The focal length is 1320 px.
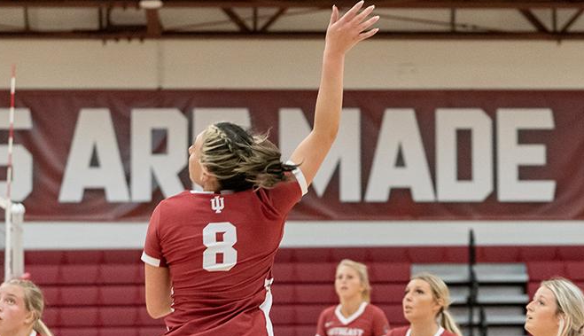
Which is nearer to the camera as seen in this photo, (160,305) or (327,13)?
(160,305)

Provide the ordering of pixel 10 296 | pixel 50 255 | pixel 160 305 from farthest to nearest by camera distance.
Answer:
pixel 50 255, pixel 10 296, pixel 160 305

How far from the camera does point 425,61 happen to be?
19.5m

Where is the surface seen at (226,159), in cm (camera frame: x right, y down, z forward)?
(-20, -3, 398)

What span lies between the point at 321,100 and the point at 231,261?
22.3 inches

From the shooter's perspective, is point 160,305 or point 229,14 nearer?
point 160,305

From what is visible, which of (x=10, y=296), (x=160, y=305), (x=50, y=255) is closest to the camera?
(x=160, y=305)

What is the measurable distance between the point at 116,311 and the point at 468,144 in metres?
5.60

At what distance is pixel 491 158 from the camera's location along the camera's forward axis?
19.2 metres

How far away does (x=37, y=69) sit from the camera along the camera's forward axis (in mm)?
19273

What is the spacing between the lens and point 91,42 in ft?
63.9

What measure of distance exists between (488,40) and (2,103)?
717 centimetres

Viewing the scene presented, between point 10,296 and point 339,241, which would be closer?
point 10,296

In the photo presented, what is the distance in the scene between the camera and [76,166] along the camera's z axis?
62.2 ft

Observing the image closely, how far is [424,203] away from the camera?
19226mm

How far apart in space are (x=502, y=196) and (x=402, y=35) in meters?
2.78

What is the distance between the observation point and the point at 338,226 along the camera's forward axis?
19.3m

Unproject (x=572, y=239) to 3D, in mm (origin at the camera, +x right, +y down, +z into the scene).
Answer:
(4129, 1055, 19383)

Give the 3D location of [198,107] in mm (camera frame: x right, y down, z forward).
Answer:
(-1369, -879, 19211)

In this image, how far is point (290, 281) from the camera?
18.7 meters

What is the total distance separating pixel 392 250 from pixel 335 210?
3.28 feet

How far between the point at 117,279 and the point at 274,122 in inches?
125

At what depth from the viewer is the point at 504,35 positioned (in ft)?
63.3
